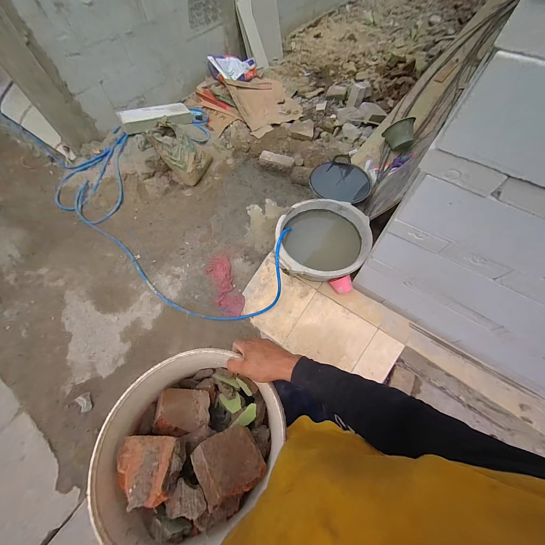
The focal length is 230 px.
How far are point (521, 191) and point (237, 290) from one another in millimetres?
1333

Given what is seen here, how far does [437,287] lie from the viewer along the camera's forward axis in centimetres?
102.9

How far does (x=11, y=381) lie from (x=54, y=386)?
0.247m

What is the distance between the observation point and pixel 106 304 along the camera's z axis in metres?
1.516

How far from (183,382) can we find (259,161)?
6.625ft

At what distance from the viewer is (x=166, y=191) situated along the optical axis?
2.041 metres

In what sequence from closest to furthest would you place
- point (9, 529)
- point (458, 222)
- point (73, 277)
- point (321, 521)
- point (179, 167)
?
point (321, 521)
point (458, 222)
point (9, 529)
point (73, 277)
point (179, 167)

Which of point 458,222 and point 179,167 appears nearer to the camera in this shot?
point 458,222

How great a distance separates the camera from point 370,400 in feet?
1.191

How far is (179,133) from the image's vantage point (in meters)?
1.899

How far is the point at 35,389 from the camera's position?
127.7 cm

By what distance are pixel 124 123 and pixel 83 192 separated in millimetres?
707

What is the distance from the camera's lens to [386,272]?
1.134m

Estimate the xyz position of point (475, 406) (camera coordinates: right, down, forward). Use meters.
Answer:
(1.073, 0.708, 1.222)

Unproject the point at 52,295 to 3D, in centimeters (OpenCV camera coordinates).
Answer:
(-149.2, 15.4, 156.8)

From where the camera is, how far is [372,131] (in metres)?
2.169

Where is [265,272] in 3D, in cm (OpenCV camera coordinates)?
(-4.4, 0.3, 148.6)

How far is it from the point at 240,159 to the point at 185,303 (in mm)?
1475

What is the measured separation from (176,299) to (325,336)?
3.239 feet

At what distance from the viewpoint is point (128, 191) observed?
1978 millimetres

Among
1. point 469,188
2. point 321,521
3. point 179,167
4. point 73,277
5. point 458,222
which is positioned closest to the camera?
point 321,521

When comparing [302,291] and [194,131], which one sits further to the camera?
[194,131]

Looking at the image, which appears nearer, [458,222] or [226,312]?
[458,222]
